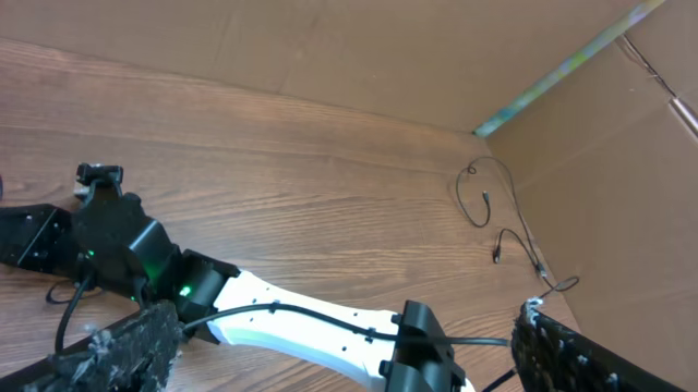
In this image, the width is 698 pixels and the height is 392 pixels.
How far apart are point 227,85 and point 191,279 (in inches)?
18.90

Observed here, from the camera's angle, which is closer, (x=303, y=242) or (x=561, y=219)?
(x=303, y=242)

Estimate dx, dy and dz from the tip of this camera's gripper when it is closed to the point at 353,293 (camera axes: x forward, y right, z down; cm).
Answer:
(53.5, 0.7, 13.8)

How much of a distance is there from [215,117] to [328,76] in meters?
0.26

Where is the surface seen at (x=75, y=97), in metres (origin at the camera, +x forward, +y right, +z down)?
(0.546, -0.428, -0.155)

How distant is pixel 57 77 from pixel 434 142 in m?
0.85

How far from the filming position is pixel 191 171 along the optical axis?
58.5 centimetres

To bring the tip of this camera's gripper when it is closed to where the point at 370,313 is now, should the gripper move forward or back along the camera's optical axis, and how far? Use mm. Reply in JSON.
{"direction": "forward", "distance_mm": 242}

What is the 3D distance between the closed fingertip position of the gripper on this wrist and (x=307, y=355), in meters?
0.26

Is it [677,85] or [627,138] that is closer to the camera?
[677,85]

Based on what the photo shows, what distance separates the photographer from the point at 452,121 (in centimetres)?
107.1

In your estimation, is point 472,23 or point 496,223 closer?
point 472,23

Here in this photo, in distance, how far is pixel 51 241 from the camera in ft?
1.17

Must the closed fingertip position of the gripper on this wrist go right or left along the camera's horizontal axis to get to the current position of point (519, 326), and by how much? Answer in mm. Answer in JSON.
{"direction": "right", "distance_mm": 46}

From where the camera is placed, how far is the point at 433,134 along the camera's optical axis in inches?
40.91

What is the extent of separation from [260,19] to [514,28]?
0.56 metres

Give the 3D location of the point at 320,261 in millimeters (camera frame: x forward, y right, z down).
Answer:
(627, -53, 115)

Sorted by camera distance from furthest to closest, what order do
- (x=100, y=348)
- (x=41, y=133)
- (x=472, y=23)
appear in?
(x=472, y=23)
(x=41, y=133)
(x=100, y=348)

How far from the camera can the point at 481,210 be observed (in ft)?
3.18

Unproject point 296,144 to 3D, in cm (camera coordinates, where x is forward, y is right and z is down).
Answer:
(73.8, -11.3, -10.9)

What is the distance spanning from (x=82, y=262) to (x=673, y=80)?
1141 millimetres

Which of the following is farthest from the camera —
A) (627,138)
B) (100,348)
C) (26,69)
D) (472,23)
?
(627,138)

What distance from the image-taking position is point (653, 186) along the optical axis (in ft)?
2.68

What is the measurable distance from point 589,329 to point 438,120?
692mm

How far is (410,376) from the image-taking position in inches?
11.41

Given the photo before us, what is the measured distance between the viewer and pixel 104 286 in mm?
363

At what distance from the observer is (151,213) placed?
518mm
